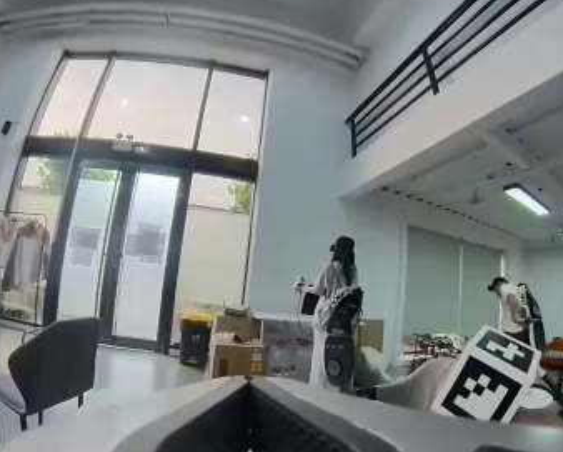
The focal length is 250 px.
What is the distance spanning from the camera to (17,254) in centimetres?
188.7

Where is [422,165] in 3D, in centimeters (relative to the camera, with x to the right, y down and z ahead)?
(147.8, -64.4, 253.0)

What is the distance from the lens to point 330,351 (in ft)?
6.40

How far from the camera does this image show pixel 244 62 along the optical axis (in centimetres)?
377.3

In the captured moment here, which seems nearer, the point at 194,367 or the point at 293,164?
the point at 194,367

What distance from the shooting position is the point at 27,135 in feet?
8.27

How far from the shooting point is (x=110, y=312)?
8.430 feet

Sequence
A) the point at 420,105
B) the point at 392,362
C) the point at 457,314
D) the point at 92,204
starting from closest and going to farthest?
1. the point at 420,105
2. the point at 92,204
3. the point at 392,362
4. the point at 457,314

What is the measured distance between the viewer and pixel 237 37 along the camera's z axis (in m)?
3.47

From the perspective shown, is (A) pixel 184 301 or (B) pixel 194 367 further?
(A) pixel 184 301

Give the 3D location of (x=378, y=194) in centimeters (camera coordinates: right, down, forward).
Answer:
(147.9, -49.2, 379.5)

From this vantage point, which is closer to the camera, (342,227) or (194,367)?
(194,367)

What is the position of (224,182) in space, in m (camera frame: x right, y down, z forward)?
(-0.778, -0.604, 3.395)

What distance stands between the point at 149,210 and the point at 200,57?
2662 mm

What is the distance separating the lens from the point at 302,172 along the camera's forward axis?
137.46 inches

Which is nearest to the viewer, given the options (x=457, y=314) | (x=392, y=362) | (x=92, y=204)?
(x=92, y=204)

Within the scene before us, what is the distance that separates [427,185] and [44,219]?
4.99 metres

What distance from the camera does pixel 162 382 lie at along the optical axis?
1.95 meters

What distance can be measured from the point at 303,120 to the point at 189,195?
2.00m

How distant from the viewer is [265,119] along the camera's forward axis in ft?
11.60

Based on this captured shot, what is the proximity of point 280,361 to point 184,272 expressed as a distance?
1.61 meters

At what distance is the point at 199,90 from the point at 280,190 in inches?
81.43

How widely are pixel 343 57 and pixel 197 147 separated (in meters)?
2.77
